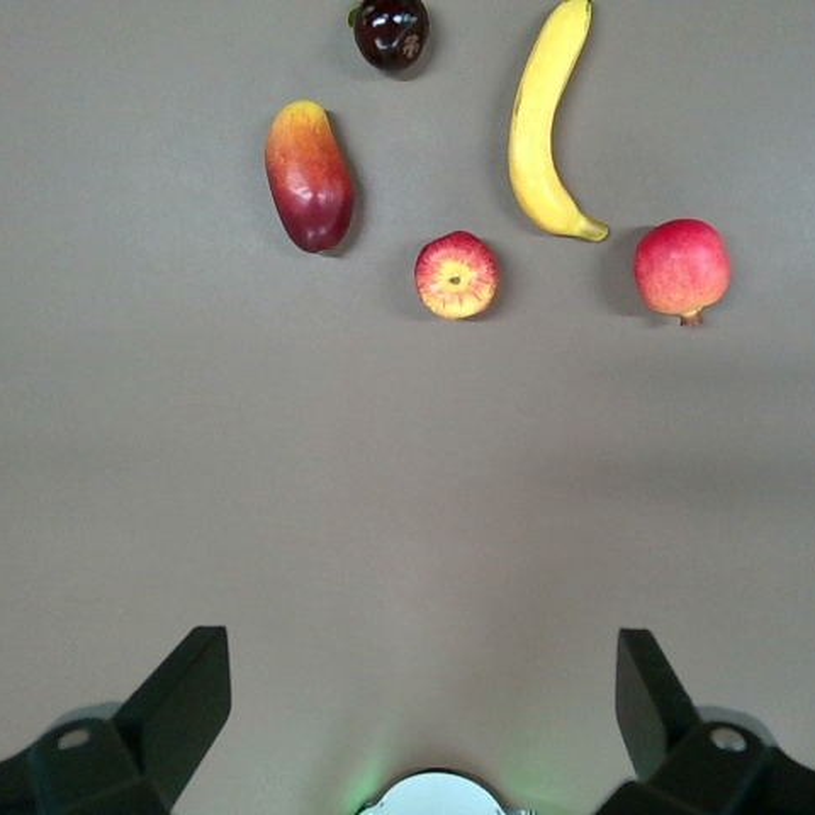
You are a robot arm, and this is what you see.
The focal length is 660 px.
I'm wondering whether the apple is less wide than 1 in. No
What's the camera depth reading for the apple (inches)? 21.0 in
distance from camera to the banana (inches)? 21.0 in
